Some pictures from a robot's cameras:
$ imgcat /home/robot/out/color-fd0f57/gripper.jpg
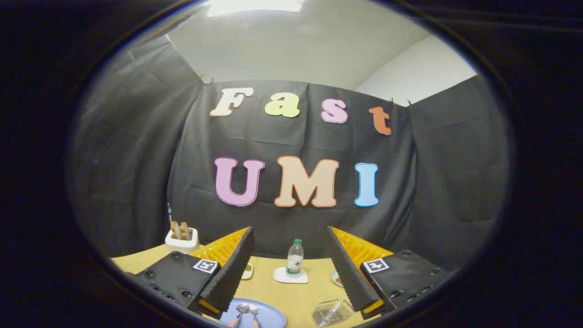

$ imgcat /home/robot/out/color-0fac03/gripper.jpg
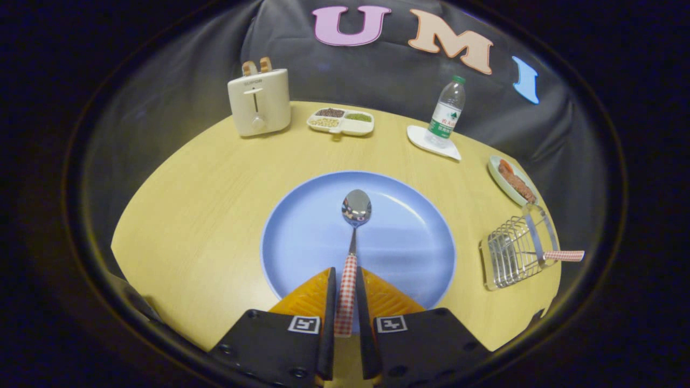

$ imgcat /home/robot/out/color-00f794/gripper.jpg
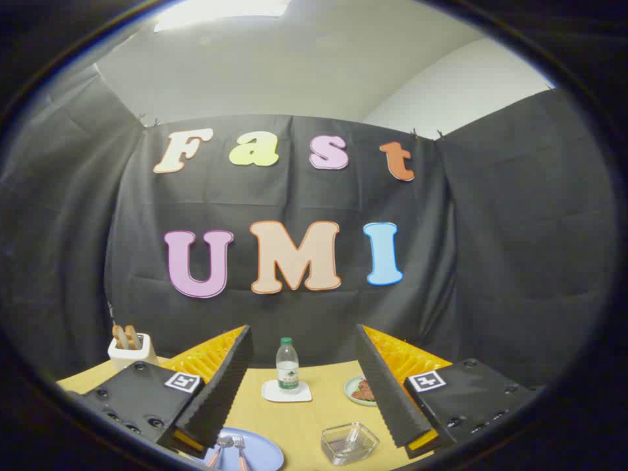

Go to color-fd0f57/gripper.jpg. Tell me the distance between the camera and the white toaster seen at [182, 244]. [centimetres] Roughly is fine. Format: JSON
{"answer_cm": 33}

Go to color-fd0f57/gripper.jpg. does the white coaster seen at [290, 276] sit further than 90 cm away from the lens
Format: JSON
{"answer": false}

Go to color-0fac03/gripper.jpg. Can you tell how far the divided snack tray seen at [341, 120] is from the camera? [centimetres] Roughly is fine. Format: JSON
{"answer_cm": 37}

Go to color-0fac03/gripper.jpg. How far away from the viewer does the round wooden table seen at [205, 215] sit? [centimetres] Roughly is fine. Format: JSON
{"answer_cm": 20}

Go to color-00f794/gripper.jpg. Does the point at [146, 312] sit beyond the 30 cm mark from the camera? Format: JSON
{"answer": true}

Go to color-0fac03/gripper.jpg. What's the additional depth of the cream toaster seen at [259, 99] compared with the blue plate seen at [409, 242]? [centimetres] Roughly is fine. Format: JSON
{"answer_cm": 7}

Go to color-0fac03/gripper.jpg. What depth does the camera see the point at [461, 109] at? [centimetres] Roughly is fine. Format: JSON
{"answer_cm": 28}

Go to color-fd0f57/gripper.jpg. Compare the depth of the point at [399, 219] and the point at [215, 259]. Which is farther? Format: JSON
{"answer": "point at [399, 219]"}

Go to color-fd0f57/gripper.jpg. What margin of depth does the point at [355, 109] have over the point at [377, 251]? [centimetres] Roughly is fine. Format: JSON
{"answer_cm": 84}

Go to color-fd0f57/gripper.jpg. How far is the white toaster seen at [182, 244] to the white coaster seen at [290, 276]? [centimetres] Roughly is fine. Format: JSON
{"answer_cm": 43}

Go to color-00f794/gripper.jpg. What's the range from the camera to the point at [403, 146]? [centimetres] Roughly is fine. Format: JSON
{"answer_cm": 103}

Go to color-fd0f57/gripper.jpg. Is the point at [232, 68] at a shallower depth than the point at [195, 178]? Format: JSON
{"answer": false}

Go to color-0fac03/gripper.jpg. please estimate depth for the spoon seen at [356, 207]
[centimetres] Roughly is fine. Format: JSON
{"answer_cm": 21}

